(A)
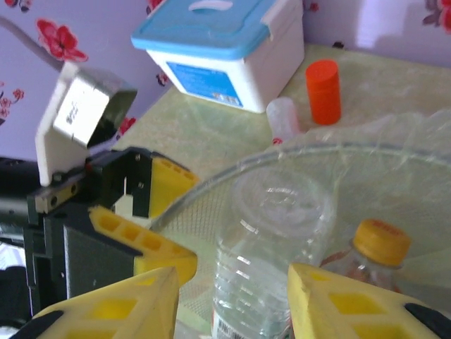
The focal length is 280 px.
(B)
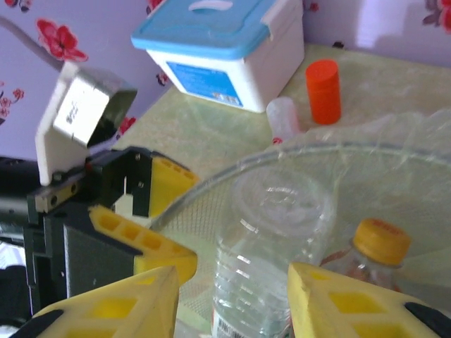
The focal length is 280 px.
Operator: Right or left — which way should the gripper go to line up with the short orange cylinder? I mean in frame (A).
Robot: right
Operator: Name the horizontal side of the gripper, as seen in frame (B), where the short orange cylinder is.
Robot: right
